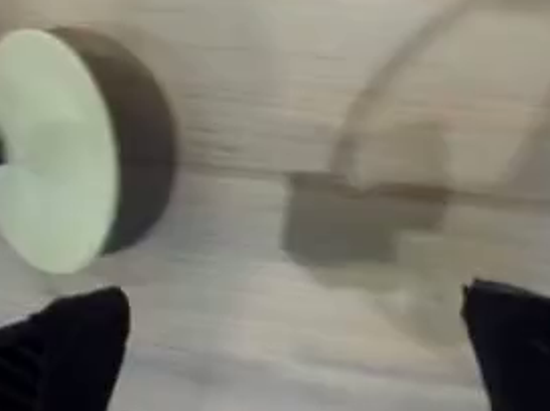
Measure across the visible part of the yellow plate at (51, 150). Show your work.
True size ≈ 11.4 cm
Edge pixels: (42, 31), (54, 273)
Size in pixels = √((54 - 42)² + (273 - 31)²) = 242 px
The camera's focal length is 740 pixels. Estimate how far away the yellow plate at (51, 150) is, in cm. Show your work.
Distance = focal length × true size / size in pixels = 740 × 11.4 / 242 = 34.9 cm
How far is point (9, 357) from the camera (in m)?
0.16
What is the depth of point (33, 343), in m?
0.16
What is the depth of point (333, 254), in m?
0.35
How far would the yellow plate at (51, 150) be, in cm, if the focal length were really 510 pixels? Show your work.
Distance = focal length × true size / size in pixels = 510 × 11.4 / 242 = 24.0 cm
